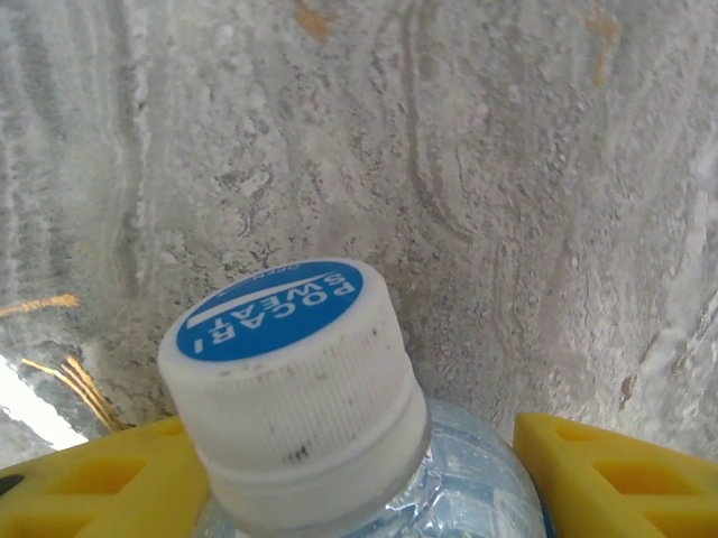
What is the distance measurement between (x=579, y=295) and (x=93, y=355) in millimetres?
112

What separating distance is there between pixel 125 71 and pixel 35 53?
0.040ft

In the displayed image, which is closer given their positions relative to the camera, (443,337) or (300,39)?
(300,39)

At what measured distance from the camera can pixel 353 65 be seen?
0.080m

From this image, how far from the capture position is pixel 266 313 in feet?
0.204

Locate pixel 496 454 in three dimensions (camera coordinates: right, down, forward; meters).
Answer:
(0.021, 0.029, 0.069)

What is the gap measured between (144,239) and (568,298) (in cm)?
9.9

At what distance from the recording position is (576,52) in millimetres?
92

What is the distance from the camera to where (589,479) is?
0.204 ft

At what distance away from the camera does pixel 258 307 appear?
0.065 metres

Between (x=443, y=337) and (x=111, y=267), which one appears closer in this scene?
(x=111, y=267)

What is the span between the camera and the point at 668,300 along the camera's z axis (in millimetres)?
125

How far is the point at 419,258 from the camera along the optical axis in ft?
0.317

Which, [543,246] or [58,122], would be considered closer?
[58,122]

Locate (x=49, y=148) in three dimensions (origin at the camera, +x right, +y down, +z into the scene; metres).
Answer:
(-0.051, -0.020, 0.070)

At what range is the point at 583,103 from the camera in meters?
0.096

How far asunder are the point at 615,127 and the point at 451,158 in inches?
1.66
